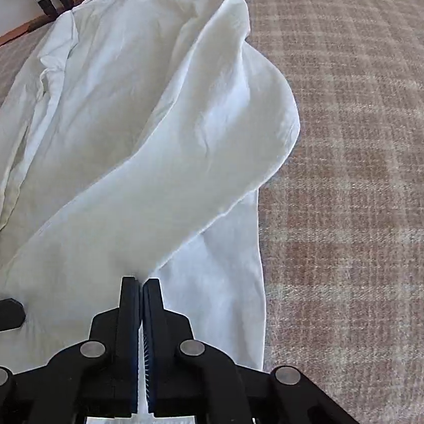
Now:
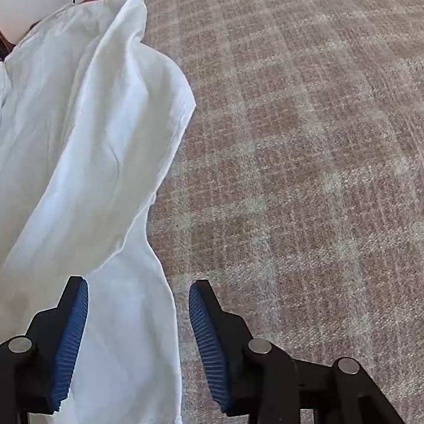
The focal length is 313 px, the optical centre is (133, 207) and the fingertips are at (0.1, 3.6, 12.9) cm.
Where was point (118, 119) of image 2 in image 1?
[218, 111]
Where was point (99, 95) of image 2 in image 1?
[198, 80]
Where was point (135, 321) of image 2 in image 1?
[224, 320]
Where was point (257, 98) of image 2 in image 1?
[354, 140]
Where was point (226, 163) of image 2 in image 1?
[324, 193]
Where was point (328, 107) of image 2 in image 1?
[408, 169]
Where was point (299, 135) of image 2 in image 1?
[385, 186]
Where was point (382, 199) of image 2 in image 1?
out of view
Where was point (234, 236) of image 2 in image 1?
[324, 260]
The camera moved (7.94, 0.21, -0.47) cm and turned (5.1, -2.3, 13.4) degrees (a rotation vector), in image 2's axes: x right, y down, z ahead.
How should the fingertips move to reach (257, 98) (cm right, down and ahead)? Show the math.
Match in image 1: (354, 140)
Lens distortion: too large to triangulate
Depth by eye ≈ 20.0 cm
Right of the camera ≈ 8.8 cm
Down from the camera ≈ -7.7 cm
Offset = (right, down, depth) − fingertips = (8.8, -7.7, 20.0) − (0.1, 3.6, 12.9) = (8.7, -11.3, 7.1) cm
Between the fingers? no
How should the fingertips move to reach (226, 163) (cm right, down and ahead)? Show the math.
Match in image 1: (324, 193)
Lens distortion: too large to triangulate
Depth by eye ≈ 19.1 cm
Right of the camera ≈ 5.9 cm
Down from the camera ≈ -2.8 cm
Offset = (right, down, depth) − fingertips = (5.9, -2.8, 19.1) − (0.1, 3.6, 12.9) = (5.8, -6.4, 6.2) cm
Between the fingers? no
